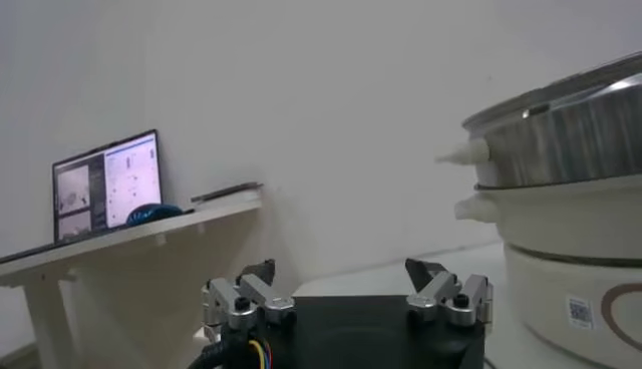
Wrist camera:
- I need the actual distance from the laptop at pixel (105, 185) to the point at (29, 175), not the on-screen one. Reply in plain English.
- Estimated: 10.9 inches.
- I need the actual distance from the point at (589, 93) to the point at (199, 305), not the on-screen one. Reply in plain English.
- Estimated: 32.9 inches.
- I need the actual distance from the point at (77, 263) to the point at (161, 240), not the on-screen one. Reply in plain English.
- Estimated: 7.1 inches.
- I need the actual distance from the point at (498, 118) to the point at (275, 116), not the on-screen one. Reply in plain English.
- Estimated: 21.3 inches.
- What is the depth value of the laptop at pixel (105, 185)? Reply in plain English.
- It's roughly 31.6 inches from the lens.
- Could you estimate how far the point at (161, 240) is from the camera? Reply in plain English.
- Close to 19.8 inches.
